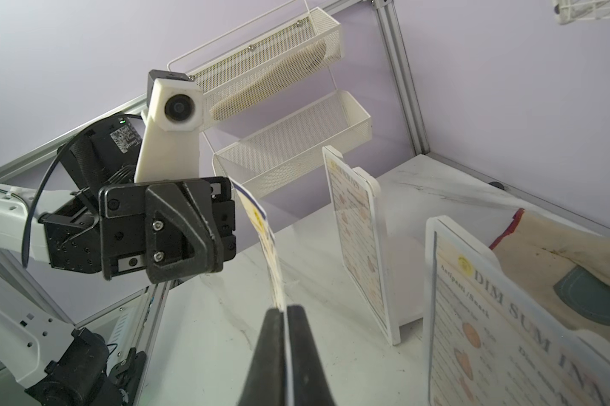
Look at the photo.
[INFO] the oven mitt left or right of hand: right
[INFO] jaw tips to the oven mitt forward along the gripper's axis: 186 millimeters
